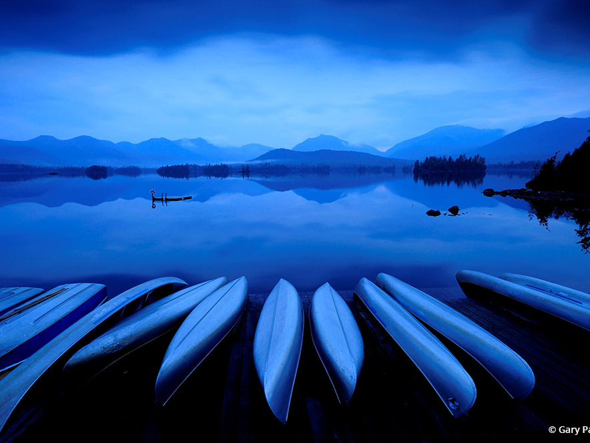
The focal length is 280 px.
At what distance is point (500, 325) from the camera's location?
19.3 feet

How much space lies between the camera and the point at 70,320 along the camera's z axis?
5457 millimetres

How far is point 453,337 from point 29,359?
661 centimetres

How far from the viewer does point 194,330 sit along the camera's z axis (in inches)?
178

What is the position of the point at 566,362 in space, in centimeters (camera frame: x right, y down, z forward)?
(430, 224, 471)

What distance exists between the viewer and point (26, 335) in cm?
451

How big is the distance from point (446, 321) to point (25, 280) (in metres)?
13.9

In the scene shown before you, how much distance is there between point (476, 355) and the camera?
4.37 metres

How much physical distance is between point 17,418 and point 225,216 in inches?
835

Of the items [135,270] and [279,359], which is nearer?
[279,359]

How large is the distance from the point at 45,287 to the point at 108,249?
15.6 feet

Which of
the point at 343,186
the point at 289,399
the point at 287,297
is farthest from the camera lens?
the point at 343,186

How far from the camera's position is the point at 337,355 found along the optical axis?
13.3 feet

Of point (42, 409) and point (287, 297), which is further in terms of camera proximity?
point (287, 297)

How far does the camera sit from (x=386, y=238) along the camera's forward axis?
16700 millimetres

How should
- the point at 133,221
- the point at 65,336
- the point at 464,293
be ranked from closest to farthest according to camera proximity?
the point at 65,336 < the point at 464,293 < the point at 133,221

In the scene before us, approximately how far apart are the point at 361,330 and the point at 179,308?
12.0 ft

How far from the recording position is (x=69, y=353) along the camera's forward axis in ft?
13.2

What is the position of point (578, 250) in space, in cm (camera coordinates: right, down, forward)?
(1376, 143, 1450)

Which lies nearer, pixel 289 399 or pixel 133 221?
pixel 289 399

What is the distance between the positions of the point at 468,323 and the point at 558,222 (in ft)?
72.2

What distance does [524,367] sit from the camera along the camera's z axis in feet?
13.0

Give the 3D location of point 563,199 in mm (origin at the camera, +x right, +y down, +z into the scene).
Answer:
(29668, -2474, 32859)
